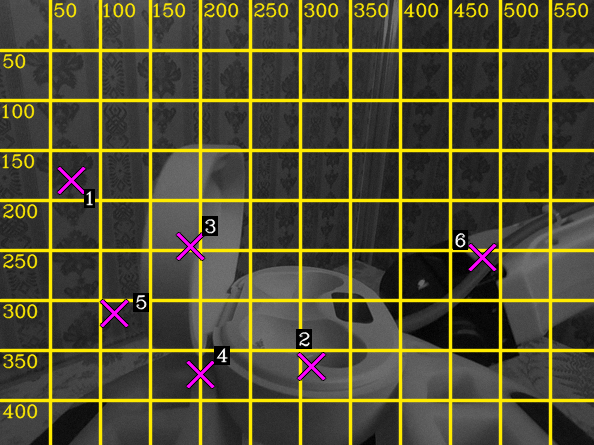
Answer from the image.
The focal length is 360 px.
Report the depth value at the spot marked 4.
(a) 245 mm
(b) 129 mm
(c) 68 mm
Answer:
c
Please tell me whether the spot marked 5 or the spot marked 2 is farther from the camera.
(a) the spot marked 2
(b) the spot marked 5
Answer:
b
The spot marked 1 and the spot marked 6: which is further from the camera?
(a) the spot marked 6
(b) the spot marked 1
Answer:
b
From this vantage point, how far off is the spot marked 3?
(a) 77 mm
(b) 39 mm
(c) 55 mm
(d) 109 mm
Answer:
c
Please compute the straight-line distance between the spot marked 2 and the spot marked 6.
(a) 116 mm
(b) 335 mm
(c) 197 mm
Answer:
c
